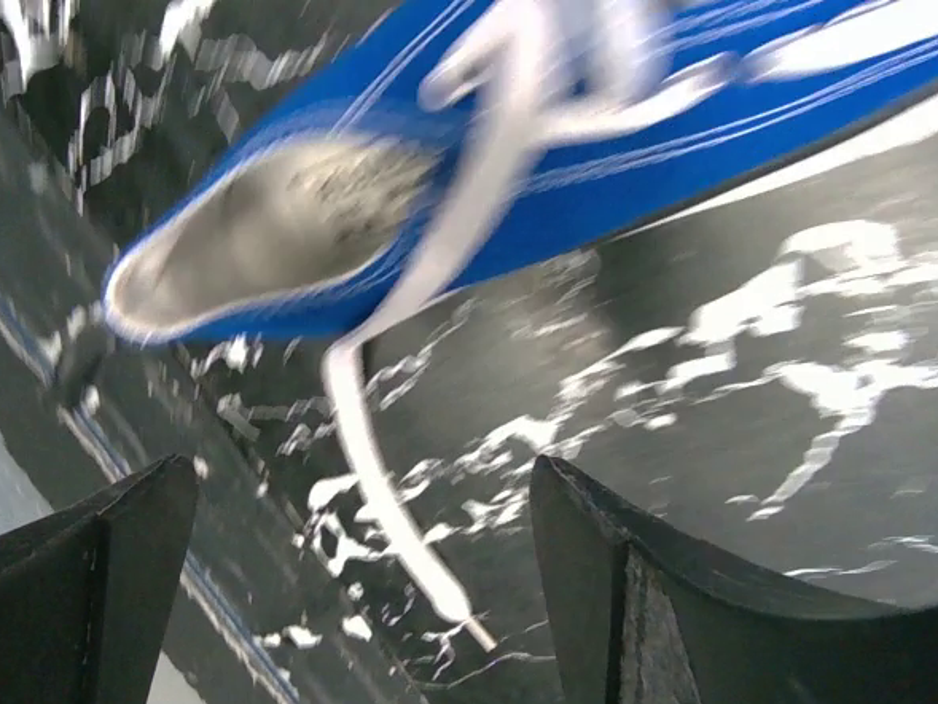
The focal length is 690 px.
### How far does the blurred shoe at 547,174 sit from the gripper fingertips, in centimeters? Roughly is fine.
7 cm

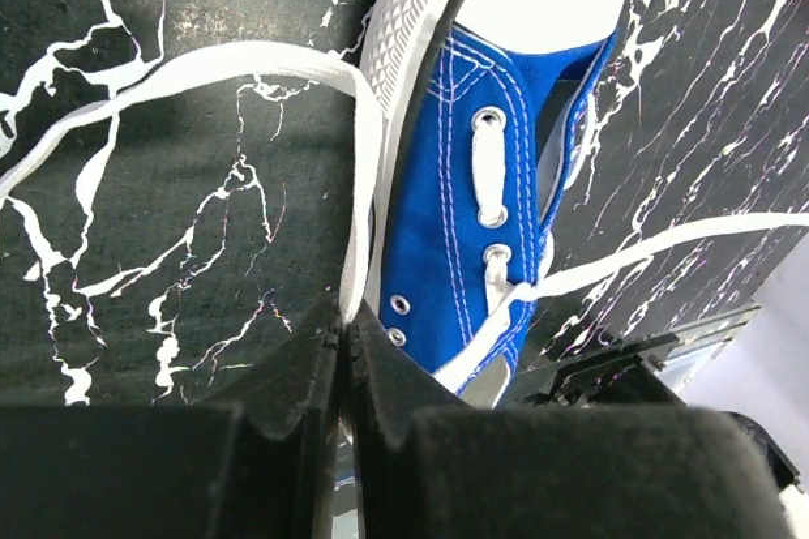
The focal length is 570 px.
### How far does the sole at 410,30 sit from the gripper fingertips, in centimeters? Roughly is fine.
8 cm

